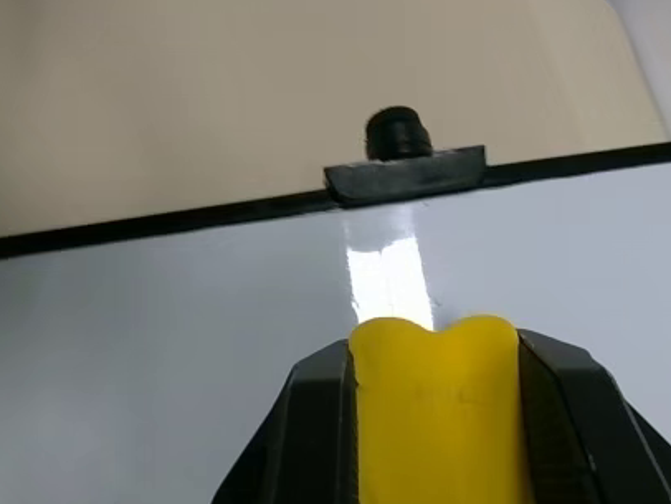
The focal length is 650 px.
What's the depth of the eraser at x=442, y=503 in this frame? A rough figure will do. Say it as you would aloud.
Eighty-two millimetres
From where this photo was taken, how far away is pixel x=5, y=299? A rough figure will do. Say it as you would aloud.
One hundred twelve millimetres
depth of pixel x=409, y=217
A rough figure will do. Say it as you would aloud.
One hundred twenty-three millimetres
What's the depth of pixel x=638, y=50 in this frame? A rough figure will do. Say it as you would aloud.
Five hundred eleven millimetres
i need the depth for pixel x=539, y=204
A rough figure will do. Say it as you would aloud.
One hundred twenty-two millimetres
